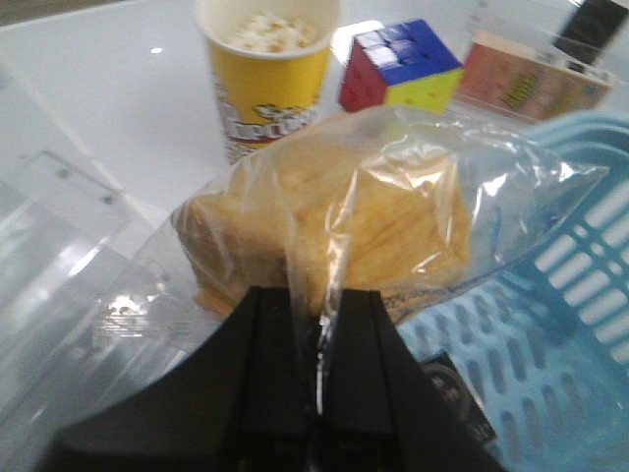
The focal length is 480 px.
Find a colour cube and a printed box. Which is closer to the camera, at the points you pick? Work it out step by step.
Colour cube: at (398, 65), depth: about 48.9 cm
Printed box: at (521, 83), depth: about 54.3 cm
Depths: 48.9 < 54.3
Closer: colour cube
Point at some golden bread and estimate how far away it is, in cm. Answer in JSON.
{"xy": [334, 225], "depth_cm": 12.0}
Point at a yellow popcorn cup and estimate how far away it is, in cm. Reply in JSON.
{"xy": [265, 69], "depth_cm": 37.3}
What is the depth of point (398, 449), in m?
0.068
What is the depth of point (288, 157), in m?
0.149
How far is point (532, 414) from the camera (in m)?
0.389
